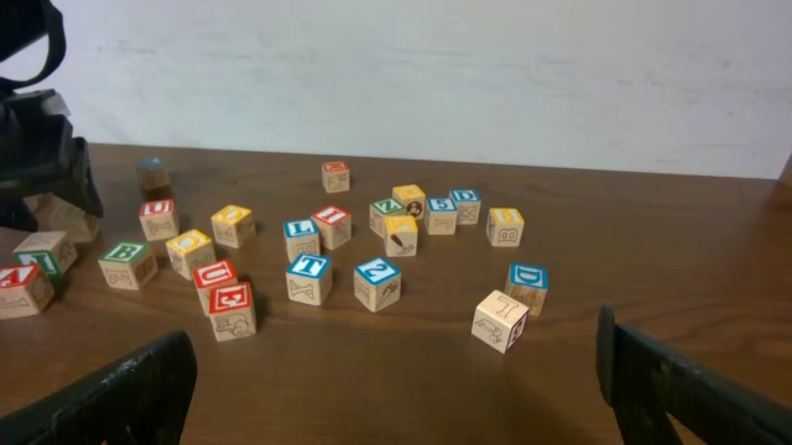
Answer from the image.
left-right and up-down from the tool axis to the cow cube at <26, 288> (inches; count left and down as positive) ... (11.3, 4.2)
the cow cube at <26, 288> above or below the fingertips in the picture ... above
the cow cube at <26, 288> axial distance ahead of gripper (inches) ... 7.3
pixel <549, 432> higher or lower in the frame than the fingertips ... lower
